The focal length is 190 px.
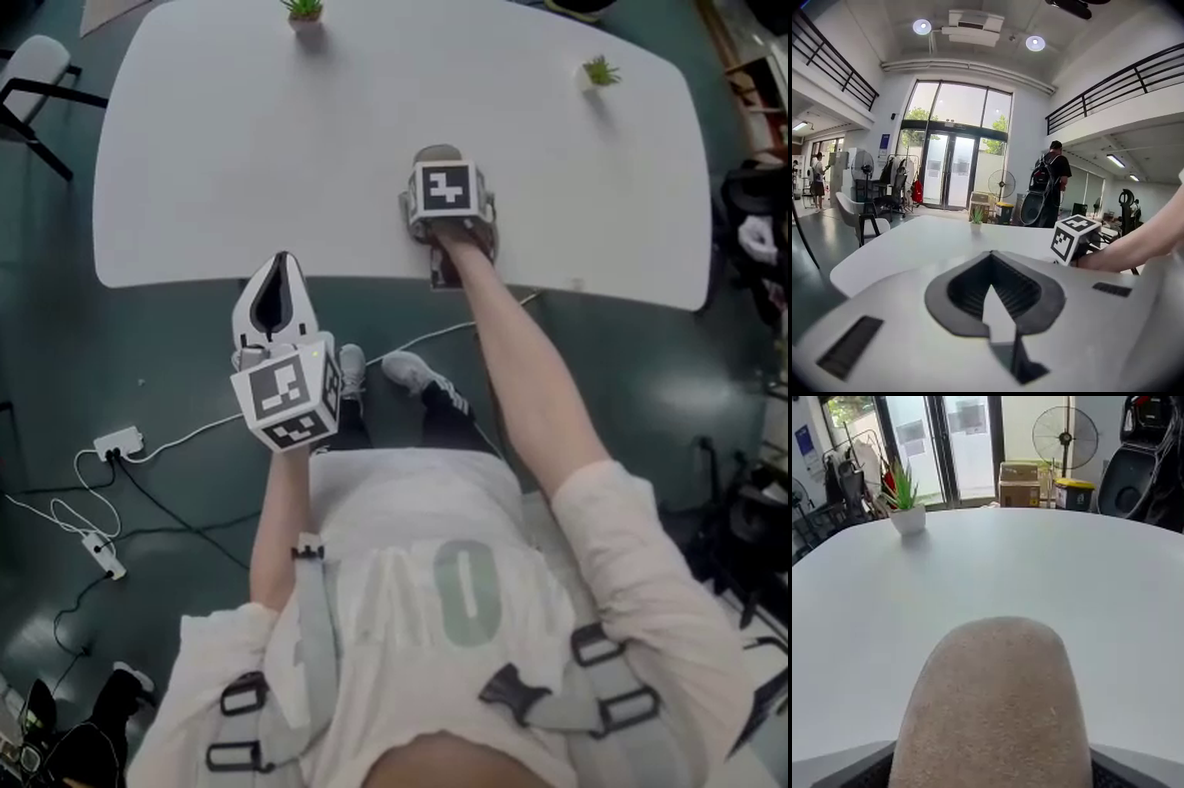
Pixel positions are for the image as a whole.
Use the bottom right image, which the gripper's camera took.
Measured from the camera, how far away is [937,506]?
320.8 cm

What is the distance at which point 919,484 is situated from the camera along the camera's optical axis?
3.037 meters

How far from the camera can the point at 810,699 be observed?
13.7 cm

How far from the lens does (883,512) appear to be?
2723mm

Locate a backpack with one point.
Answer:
(1149, 409)

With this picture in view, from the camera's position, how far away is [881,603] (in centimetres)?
23.5

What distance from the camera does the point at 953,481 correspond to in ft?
9.686

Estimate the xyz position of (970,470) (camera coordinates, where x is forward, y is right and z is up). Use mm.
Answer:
(2855, -261, 1830)

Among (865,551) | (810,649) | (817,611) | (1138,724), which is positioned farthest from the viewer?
(865,551)

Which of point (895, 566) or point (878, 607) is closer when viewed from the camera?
point (878, 607)

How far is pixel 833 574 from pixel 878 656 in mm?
282

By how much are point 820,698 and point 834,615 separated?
0.132m

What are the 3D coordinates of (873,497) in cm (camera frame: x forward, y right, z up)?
(252.8, -156.9, 141.8)

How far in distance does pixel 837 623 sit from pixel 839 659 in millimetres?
65

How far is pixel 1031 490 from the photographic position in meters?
2.189

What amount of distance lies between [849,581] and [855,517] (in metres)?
2.356

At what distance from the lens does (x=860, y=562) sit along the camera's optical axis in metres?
0.348
